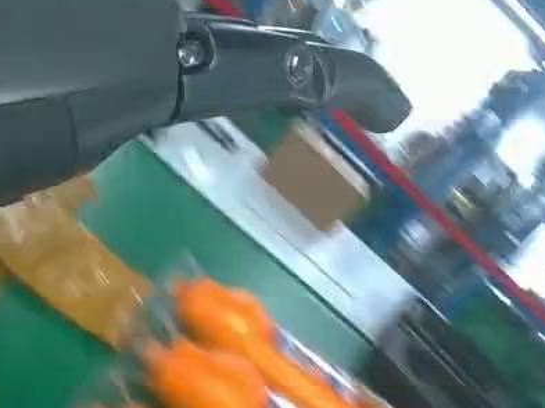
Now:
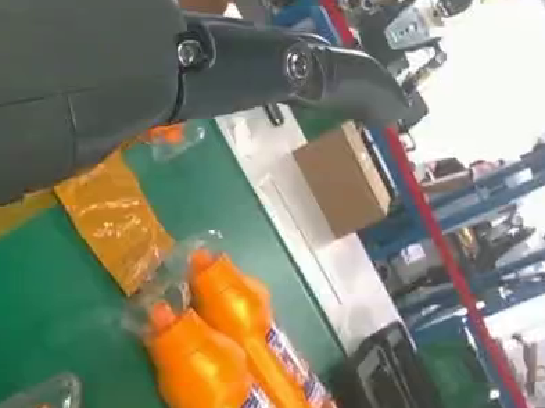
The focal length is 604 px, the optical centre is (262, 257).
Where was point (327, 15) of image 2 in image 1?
hidden
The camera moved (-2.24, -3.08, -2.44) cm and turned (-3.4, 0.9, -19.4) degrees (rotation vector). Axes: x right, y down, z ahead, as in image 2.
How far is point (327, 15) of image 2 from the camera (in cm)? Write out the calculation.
Same point in image 1: hidden, so can't triangulate
Depth by eye ≈ 224.2 cm
